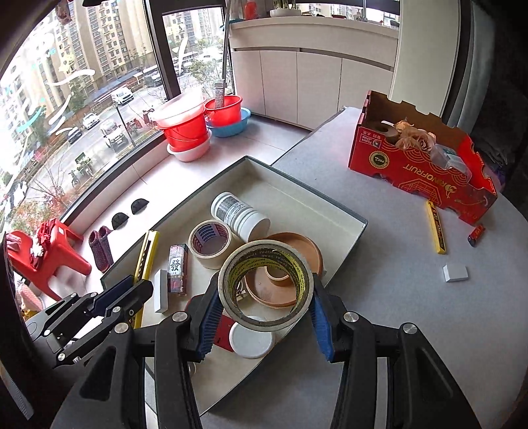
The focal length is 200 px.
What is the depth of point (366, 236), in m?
0.249
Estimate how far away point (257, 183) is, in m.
0.311
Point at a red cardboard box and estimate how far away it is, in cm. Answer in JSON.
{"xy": [409, 169], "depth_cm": 25.5}
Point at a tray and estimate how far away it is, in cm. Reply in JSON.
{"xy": [294, 206], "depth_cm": 28.2}
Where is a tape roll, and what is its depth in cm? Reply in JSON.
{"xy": [257, 253], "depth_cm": 11.2}
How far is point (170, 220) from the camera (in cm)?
25.3
